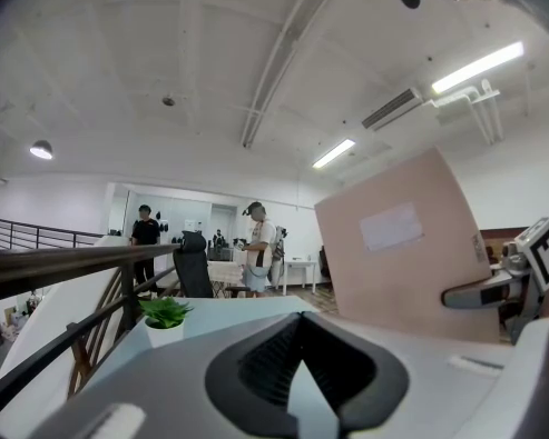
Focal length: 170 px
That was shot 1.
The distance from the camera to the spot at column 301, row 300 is 0.92 m.
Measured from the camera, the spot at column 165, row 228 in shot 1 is 4.71 m away.
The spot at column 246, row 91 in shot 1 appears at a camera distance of 2.51 m.
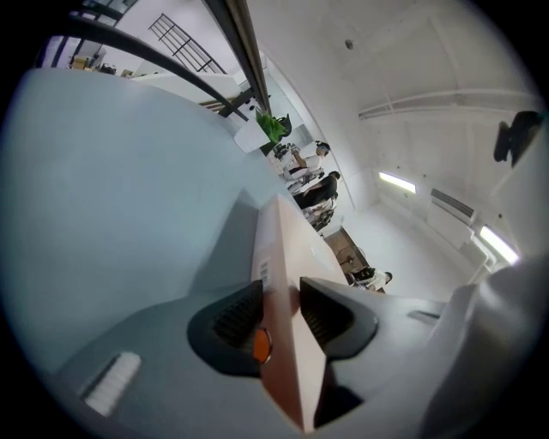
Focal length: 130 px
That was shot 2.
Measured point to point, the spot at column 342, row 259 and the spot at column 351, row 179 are 2.44 m apart.
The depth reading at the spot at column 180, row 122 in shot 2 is 0.16 m.
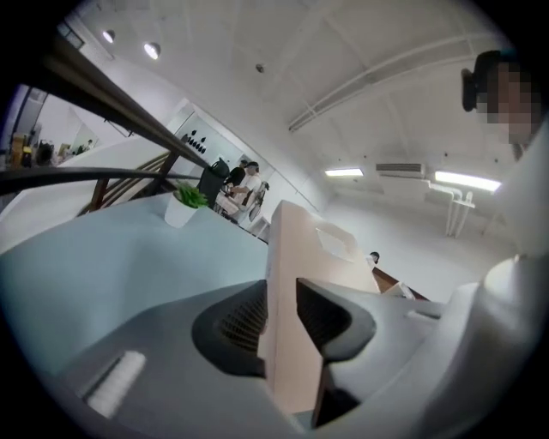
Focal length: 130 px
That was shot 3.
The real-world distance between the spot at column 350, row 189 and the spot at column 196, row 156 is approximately 4.38 m.
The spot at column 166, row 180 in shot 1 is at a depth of 3.32 m.
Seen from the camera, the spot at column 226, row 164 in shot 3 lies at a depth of 1.30 m.
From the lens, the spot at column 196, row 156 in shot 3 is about 0.88 m away.
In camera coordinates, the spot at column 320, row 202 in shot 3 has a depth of 4.60 m.
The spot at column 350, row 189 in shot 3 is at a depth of 3.93 m.
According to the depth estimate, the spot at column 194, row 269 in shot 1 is 1.25 m from the camera.
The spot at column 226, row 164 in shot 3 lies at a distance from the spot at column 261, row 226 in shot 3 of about 2.85 m.
